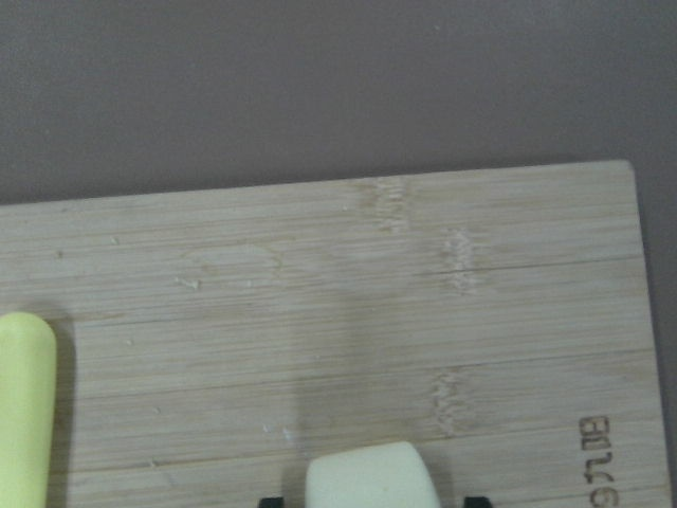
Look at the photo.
(1) Give me the depth of pixel [559, 167]. Use inches.
Solution: Roughly 6.6 inches.
(2) How far do you reckon pixel [420, 255] is from pixel [126, 294]? Use inches.
Solution: Roughly 3.8 inches.
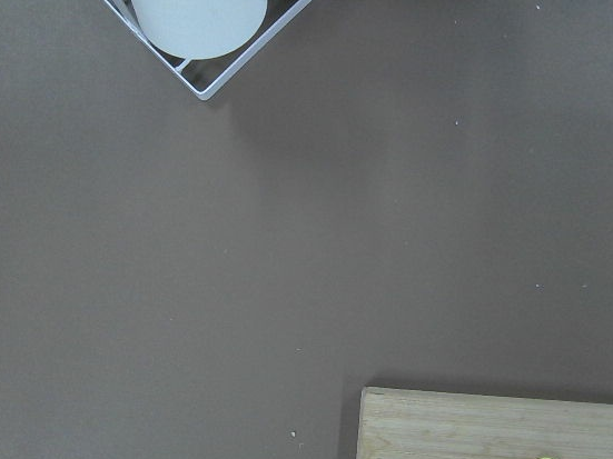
(3) Give me the depth of pixel [264, 220]. Use inches.
Solution: Roughly 15.0 inches.
(4) How far do you reckon pixel [244, 111] is from pixel [497, 327]? Use inches.
Solution: Roughly 9.7 inches.
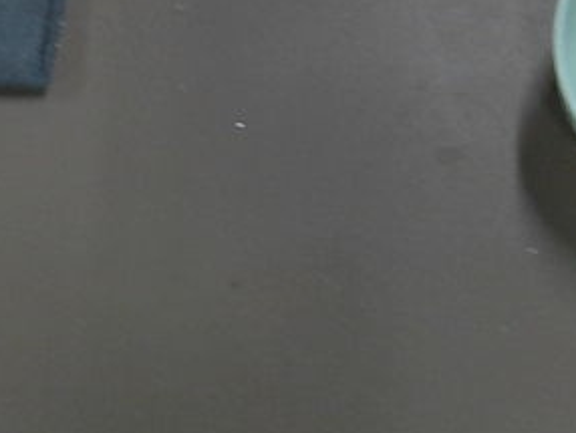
(5) Give me the depth of pixel [141, 315]. Use inches.
Solution: Roughly 16.4 inches.
(6) How far do you reckon pixel [550, 152] is from pixel [141, 315]? Use inches.
Solution: Roughly 7.7 inches.
